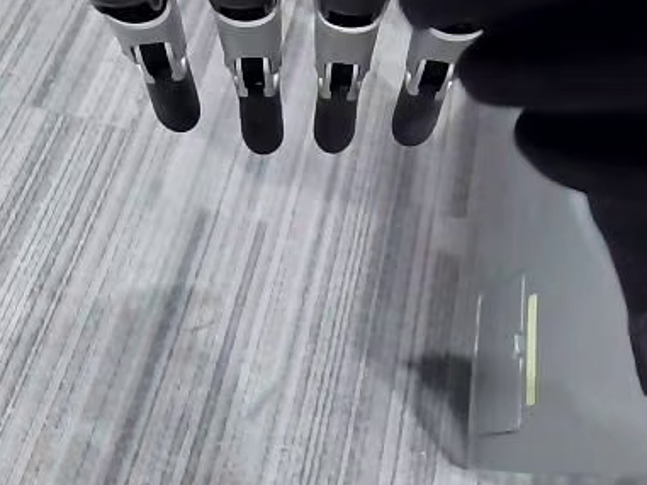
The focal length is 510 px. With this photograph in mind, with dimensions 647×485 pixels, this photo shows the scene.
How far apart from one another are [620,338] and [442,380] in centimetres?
23.0

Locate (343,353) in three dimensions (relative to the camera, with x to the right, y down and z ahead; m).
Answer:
(0.022, 0.115, 0.540)

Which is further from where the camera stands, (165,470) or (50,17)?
(50,17)

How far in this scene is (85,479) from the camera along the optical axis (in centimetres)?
49.5

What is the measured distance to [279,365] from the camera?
533 millimetres

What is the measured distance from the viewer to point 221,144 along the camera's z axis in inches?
24.17

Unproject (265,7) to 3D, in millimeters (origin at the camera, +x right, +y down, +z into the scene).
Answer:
(-14, -57, 123)

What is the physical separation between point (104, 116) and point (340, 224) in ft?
1.01

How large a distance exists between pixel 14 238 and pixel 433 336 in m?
0.46

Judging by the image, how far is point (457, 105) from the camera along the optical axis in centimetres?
65.1

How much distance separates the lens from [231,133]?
0.62 meters

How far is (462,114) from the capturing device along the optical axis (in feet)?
2.12

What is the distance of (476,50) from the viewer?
6.9 cm

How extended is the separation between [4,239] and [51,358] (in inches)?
5.52

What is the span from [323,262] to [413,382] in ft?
0.52

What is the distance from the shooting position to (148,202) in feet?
1.92

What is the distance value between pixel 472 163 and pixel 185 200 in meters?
0.35

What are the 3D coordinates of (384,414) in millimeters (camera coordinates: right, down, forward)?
(62, 172, 521)

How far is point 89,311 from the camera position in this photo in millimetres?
543
